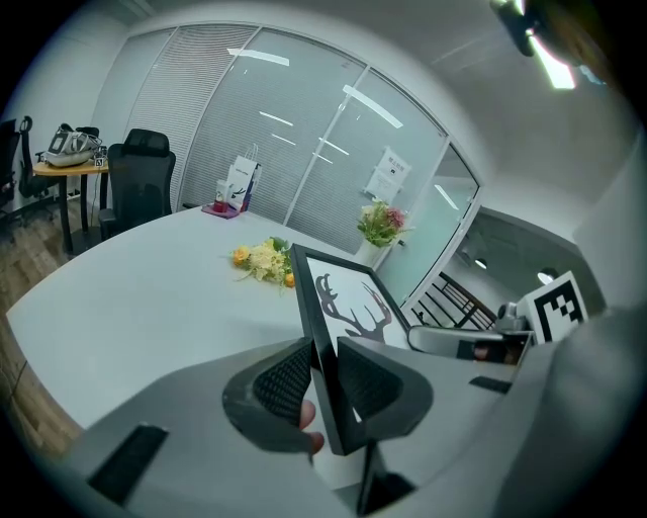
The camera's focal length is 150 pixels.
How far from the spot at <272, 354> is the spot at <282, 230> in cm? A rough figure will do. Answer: 81cm
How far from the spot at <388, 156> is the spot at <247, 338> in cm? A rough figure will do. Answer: 165cm
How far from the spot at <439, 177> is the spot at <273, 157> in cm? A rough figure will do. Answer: 200cm
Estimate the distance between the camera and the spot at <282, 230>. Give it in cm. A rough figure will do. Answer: 83cm
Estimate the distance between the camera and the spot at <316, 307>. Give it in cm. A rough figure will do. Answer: 13cm
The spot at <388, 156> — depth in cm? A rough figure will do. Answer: 120cm
